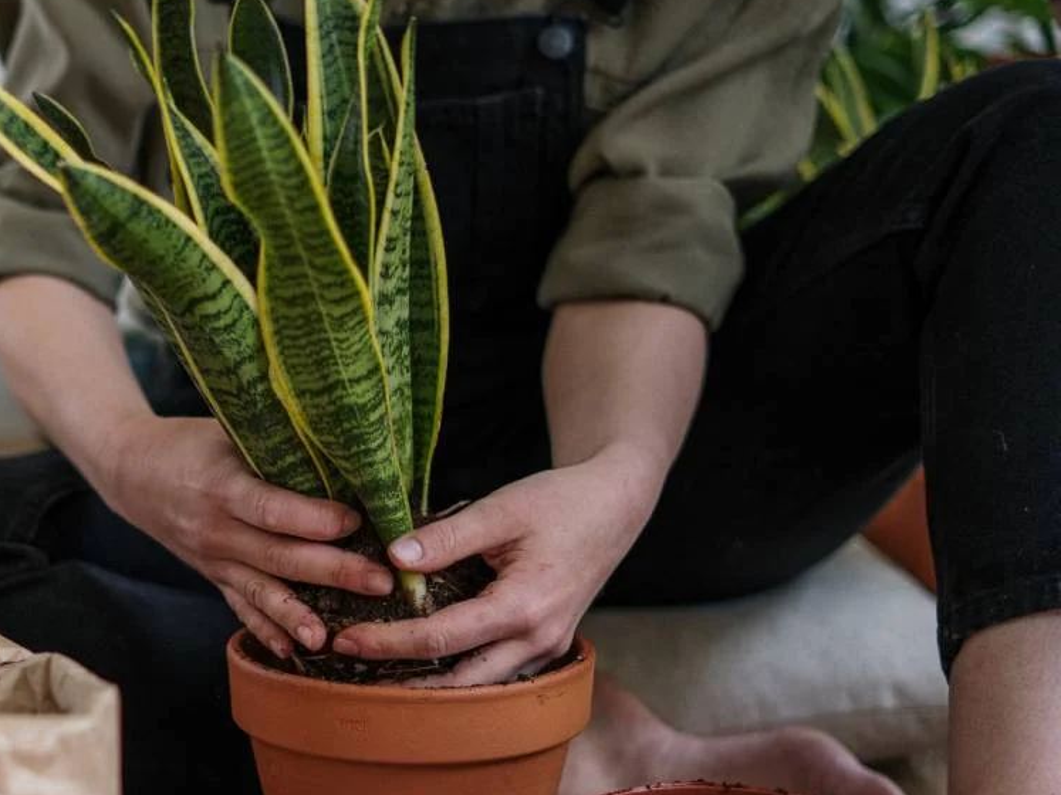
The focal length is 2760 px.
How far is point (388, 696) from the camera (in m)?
1.227
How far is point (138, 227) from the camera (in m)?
1.140
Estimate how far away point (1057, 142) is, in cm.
130.6
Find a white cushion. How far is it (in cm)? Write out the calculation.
Position in the image: (793, 658)
Endpoints: (600, 653), (938, 660)
Apparent size = √((938 - 600)² + (660 - 653)²) = 338 px
Actual size ≈ 20.2 cm
Depth = focal length · actual size / apparent size = 2760 · 20.2 / 338 = 164.9 cm
